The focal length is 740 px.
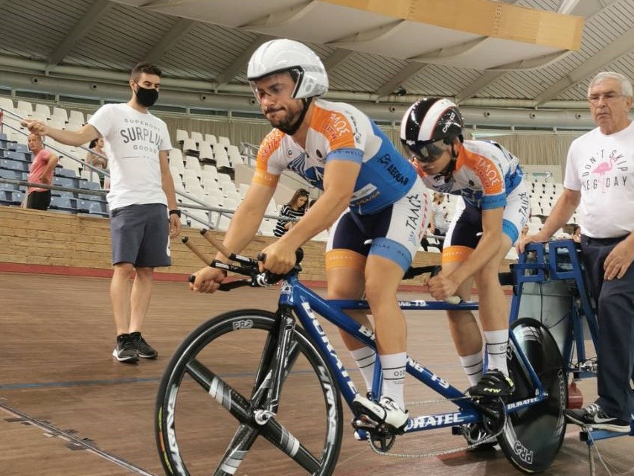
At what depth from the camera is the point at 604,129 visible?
10.6 ft

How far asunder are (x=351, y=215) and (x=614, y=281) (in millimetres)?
1137

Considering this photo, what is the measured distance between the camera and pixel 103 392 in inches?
135

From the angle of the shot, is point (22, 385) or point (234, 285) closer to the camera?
point (234, 285)

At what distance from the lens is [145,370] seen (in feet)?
13.1

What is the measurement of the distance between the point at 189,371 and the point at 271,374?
0.79 feet

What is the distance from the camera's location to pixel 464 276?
272cm

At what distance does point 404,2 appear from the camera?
1507 centimetres

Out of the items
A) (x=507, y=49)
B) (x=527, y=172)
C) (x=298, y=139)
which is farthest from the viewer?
(x=527, y=172)

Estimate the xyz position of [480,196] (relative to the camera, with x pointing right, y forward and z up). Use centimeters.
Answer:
(67, 308, 17)

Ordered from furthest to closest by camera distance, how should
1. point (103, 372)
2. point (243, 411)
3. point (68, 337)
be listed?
point (68, 337)
point (103, 372)
point (243, 411)

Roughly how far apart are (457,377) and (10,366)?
269 centimetres

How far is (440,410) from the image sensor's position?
3859 mm

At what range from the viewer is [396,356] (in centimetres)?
246

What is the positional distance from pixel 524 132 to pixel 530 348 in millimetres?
22535

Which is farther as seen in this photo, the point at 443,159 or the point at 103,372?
the point at 103,372

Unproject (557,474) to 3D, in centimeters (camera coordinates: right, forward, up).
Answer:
(97, 300, -95)

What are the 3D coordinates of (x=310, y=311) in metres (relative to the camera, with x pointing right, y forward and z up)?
(-0.02, 2.25, -0.22)

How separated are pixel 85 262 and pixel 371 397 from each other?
6.56 m

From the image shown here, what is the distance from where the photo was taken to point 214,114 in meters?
19.9

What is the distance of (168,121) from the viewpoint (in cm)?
1877

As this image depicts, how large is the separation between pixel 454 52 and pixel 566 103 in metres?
8.24

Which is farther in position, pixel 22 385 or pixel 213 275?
pixel 22 385
